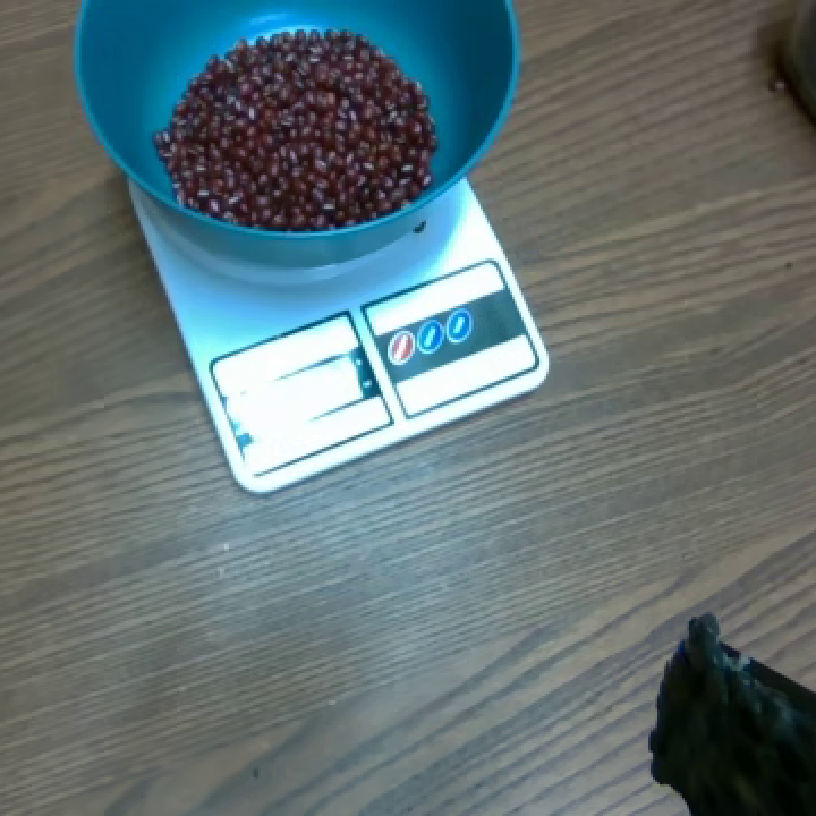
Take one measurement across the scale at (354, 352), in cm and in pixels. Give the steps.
Actual span ≈ 15.1 cm
Edges: (186, 344), (493, 231)
Span in the image = sqrt((493 - 186)^2 + (344 - 231)^2) = 327 px
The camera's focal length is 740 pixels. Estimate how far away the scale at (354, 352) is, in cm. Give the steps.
Distance = focal length * actual span / span in the image = 740 * 15.1 / 327 = 34.2 cm
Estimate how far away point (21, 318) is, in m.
0.352
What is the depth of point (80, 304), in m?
0.355
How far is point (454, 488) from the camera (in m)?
0.334
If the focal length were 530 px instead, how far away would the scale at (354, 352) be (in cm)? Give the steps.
Distance = focal length * actual span / span in the image = 530 * 15.1 / 327 = 24.5 cm
